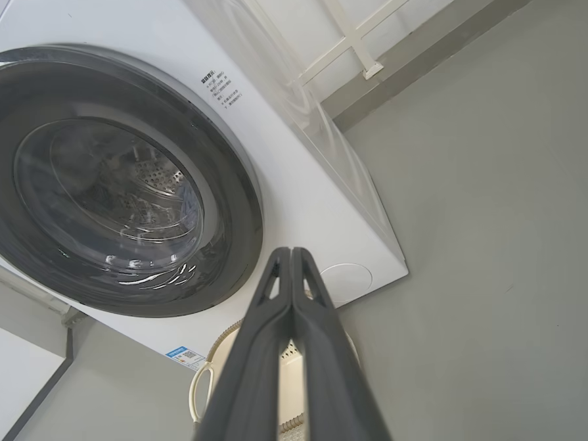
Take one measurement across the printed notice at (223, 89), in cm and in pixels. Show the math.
True size: about 4.5 cm
Endpoints: (209, 72), (234, 103)
Apparent size = sqrt((234 - 209)^2 + (103 - 72)^2) = 40 px
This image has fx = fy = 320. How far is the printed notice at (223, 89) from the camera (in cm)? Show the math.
Distance = focal length * true size / apparent size = 320 * 4.5 / 40 = 36.0 cm
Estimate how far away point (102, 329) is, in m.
1.435
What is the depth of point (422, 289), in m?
0.544
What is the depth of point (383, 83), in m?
1.048
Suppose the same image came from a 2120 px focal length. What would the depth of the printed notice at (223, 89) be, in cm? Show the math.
Distance = focal length * true size / apparent size = 2120 * 4.5 / 40 = 238.5 cm
